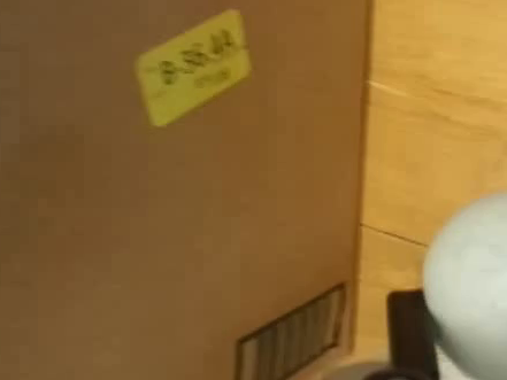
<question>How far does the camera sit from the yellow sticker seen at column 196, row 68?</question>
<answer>28.7cm</answer>
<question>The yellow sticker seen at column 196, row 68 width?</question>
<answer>2.5cm</answer>
